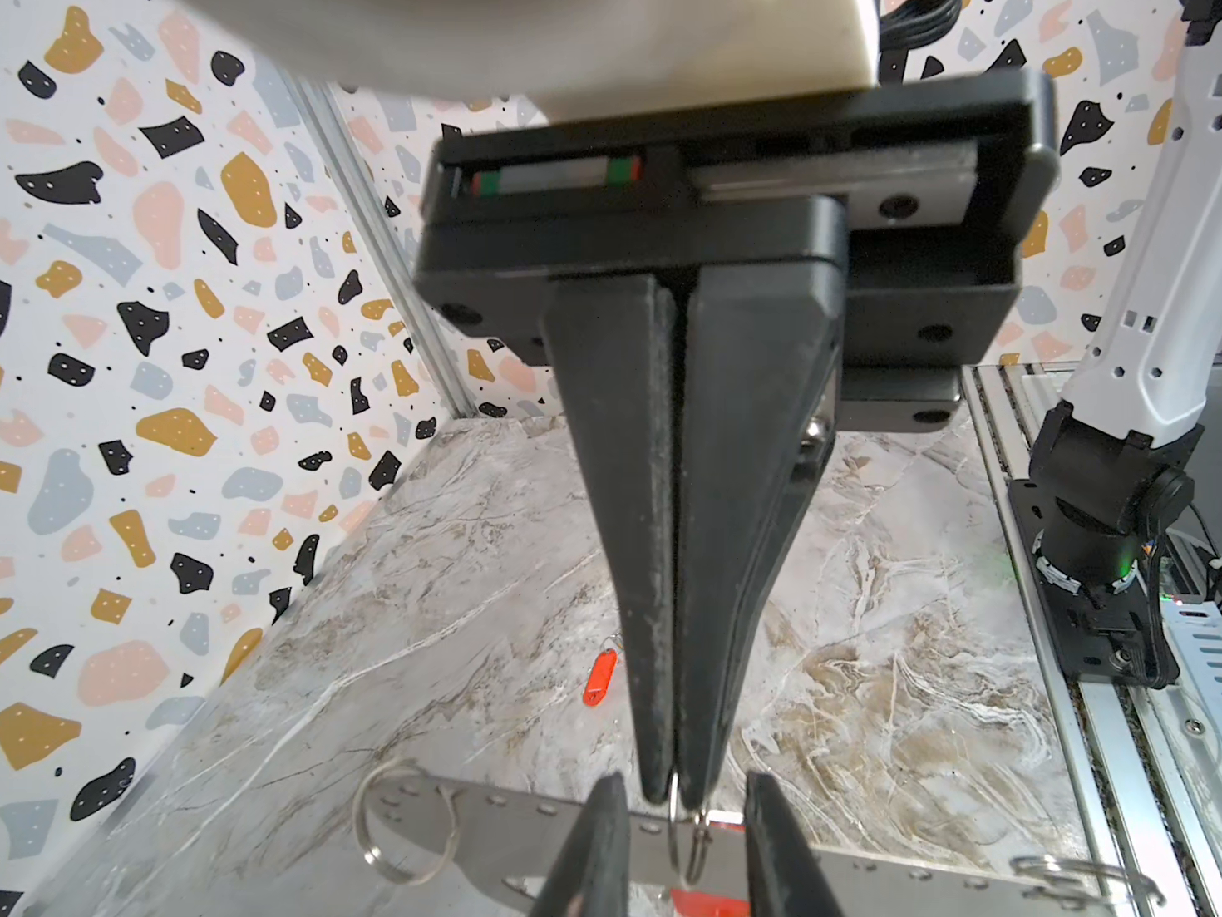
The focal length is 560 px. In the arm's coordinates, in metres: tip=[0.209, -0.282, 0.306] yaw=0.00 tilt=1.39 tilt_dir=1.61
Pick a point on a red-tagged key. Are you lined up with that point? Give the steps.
Red-tagged key: pixel (603, 668)
Spot straight below the gripper: (684, 816)
Gap right in the image ≈ -0.123 m
Gap up in the image ≈ 0.248 m
Image right, in the arm's axes = (cos(yaw), sin(yaw)) = (cos(0.00), sin(0.00)) = (1.000, 0.000)
Image up, in the arm's axes = (-sin(yaw), cos(yaw)) = (0.000, 1.000)
Move = gap right · image right + gap up · image up = -0.123 · (1.000, 0.000) + 0.248 · (0.000, 1.000) = (-0.123, 0.248) m
New position = tip + move = (0.209, -0.282) + (-0.123, 0.248) = (0.086, -0.034) m
Length of the move = √((-0.123)² + 0.248²) = 0.277 m
Lined up (within 0.02 m)? 0.277 ≥ 0.02, so no
